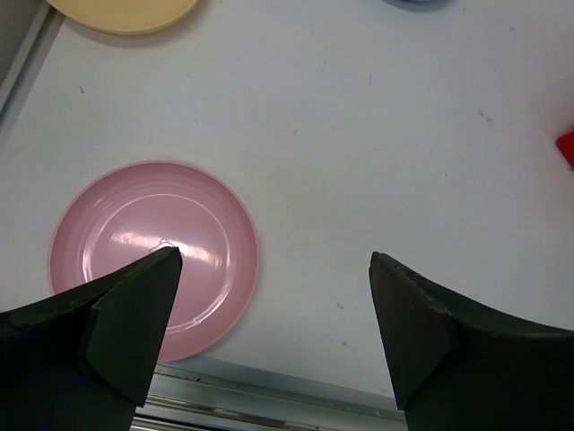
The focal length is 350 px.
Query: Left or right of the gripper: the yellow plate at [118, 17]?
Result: Left
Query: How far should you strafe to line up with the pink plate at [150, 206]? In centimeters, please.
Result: Left 13.9 cm
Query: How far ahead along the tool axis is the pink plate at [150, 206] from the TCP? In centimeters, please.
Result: 16.1 cm
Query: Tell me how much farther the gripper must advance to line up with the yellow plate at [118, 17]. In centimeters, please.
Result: 34.8 cm
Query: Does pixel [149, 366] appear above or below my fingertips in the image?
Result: Below
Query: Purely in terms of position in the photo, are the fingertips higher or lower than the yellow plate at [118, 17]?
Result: Lower
